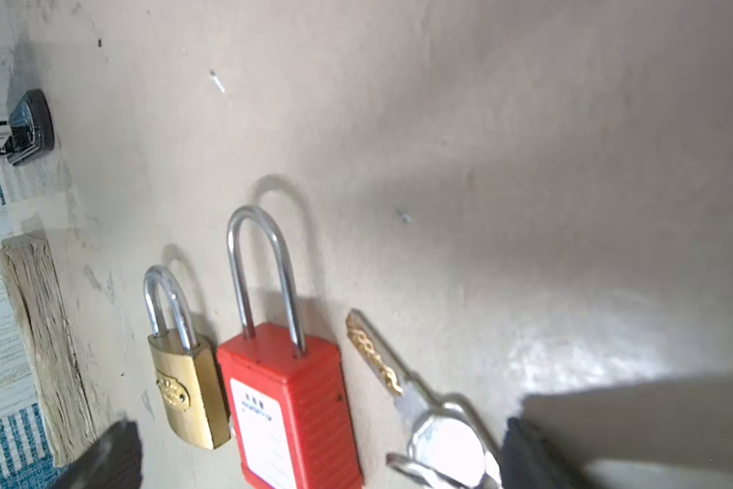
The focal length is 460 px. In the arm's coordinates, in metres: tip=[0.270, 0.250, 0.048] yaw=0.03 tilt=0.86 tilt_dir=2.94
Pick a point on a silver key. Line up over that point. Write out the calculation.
Silver key: pixel (448, 461)
Spot straight below the gripper: (413, 380)
Offset right in the image ≈ 0.011 m
Offset up in the image ≈ -0.016 m
Image right, in the arm's axes = (cos(yaw), sin(yaw)) = (cos(0.03), sin(0.03)) = (1.000, 0.030)
Image up, in the arm's axes = (-sin(yaw), cos(yaw)) = (-0.030, 1.000)
Move = offset right * image right + offset up * image up = 0.011 * (1.000, 0.030) + (-0.016) * (-0.030, 1.000) = (0.011, -0.016) m
Target = tip + move = (0.270, 0.250) + (0.011, -0.016) = (0.281, 0.234) m
Length of the move = sqrt(0.011^2 + (-0.016)^2) = 0.019 m
Already lined up (within 0.02 m)? 0.019 < 0.02, so yes
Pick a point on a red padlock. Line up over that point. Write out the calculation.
Red padlock: pixel (281, 367)
Spot straight below the gripper: (413, 380)
Offset right in the image ≈ -0.031 m
Offset up in the image ≈ -0.005 m (as if seen from straight overhead; perspective puts the point's pixel above the landing spot)
Image right, in the arm's axes = (cos(yaw), sin(yaw)) = (cos(0.03), sin(0.03)) = (1.000, 0.030)
Image up, in the arm's axes = (-sin(yaw), cos(yaw)) = (-0.030, 1.000)
Move = offset right * image right + offset up * image up = -0.031 * (1.000, 0.030) + (-0.005) * (-0.030, 1.000) = (-0.031, -0.006) m
Target = tip + move = (0.270, 0.250) + (-0.031, -0.006) = (0.239, 0.244) m
Length of the move = sqrt((-0.031)^2 + (-0.006)^2) = 0.032 m
Already lined up (within 0.02 m)? 0.032 >= 0.02, so no
